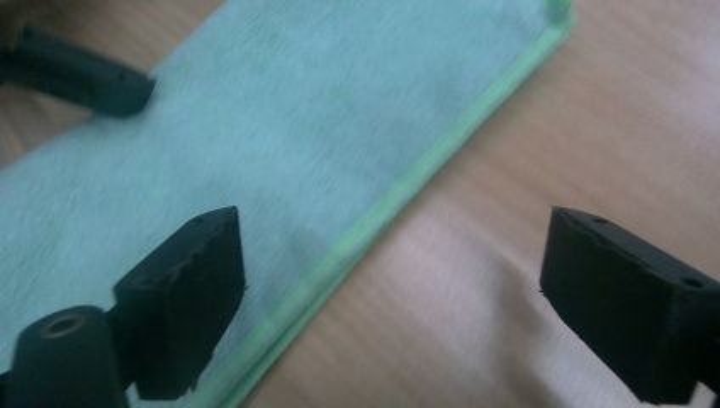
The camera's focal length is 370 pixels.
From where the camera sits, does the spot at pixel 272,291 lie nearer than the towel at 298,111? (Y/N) Y
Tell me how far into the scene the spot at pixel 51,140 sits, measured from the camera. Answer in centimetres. The camera is 14.1cm from the spot at pixel 51,140.
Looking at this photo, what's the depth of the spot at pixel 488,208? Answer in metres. Roughly 0.125m.
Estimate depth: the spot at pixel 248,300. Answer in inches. Depth: 4.1in.
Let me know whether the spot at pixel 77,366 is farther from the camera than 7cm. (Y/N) N
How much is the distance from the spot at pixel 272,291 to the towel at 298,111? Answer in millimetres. My estimate is 67mm.
